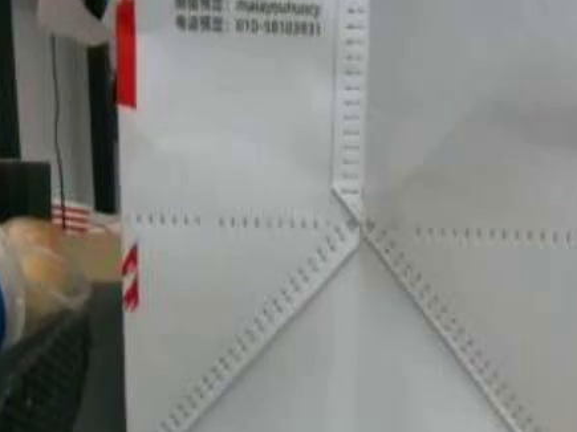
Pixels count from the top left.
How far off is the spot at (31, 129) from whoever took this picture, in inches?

50.5

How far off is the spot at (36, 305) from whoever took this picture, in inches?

19.1

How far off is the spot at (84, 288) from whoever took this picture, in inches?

20.7

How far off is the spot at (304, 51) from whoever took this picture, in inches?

9.9

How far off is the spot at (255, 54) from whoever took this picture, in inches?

10.0

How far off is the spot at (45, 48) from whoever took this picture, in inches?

52.1

